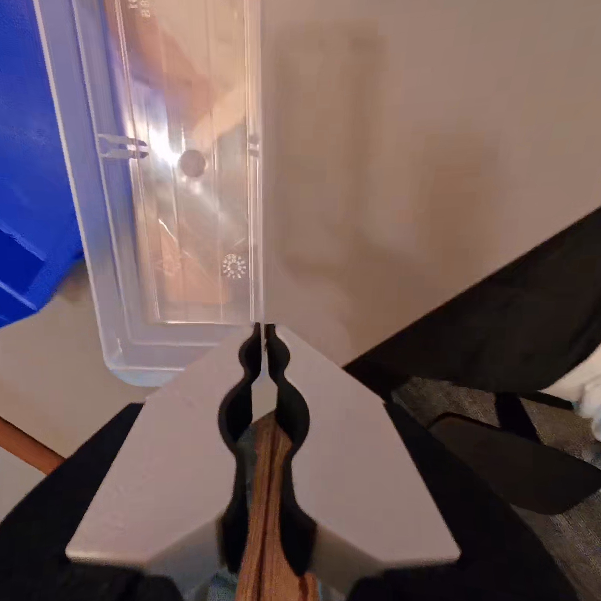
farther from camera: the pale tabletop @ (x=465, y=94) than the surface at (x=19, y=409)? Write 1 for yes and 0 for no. 0
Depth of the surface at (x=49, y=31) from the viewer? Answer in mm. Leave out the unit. 129
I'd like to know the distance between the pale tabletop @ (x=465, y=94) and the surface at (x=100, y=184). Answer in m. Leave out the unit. 0.249
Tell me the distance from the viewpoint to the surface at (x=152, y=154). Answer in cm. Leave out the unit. 16.7
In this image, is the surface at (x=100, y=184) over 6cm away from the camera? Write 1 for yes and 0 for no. 1
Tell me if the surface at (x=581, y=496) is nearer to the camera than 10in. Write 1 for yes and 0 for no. 0
